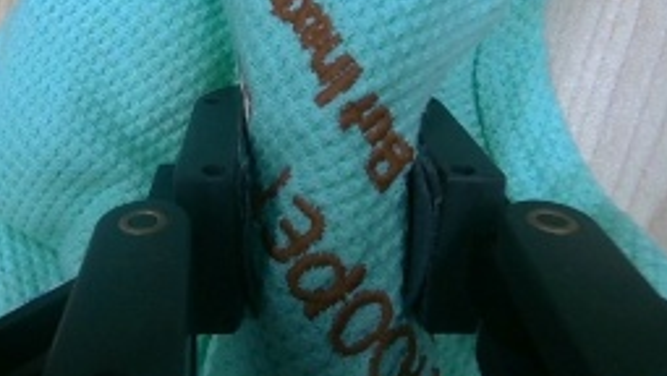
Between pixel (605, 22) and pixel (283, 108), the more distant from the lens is pixel (605, 22).
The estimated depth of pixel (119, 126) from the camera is 96 millimetres.
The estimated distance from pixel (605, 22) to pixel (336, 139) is 69 millimetres.
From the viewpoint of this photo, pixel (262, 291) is 85 millimetres away.
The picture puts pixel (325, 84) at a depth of 80 millimetres.
